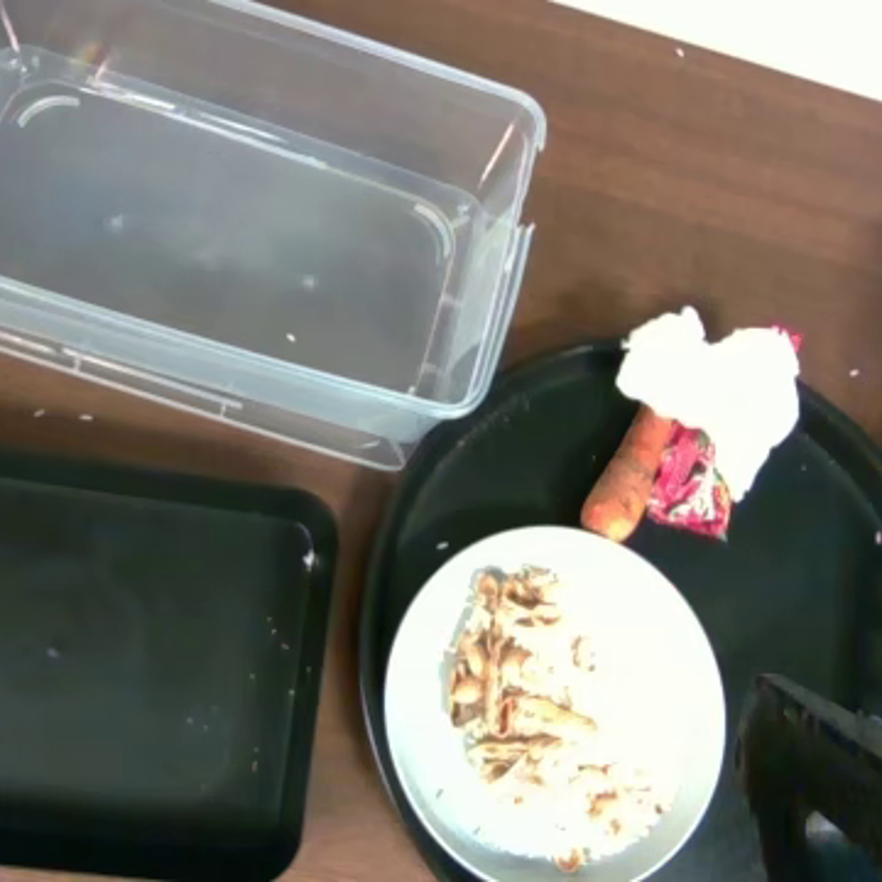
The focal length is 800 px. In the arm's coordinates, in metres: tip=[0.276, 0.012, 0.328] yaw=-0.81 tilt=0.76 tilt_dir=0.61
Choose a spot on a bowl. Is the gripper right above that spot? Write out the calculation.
Bowl: pixel (616, 591)
Going straight down, the gripper lands at: (264, 689)
Offset right in the picture ≈ 0.195 m
Offset up in the picture ≈ 0.054 m
Picture right, in the arm's axes = (cos(yaw), sin(yaw)) = (cos(-0.81), sin(-0.81)) = (0.689, -0.724)
Picture up, in the arm's axes = (-sin(yaw), cos(yaw)) = (0.724, 0.689)
Move = offset right × picture right + offset up × picture up = 0.195 × (0.689, -0.724) + 0.054 × (0.724, 0.689) = (0.173, -0.104) m
Goal = tip + move = (0.276, 0.012) + (0.173, -0.104) = (0.449, -0.092) m
Distance to move = √(0.173² + (-0.104)²) = 0.202 m
Lined up (within 0.02 m)? 0.202 ≥ 0.02, so no
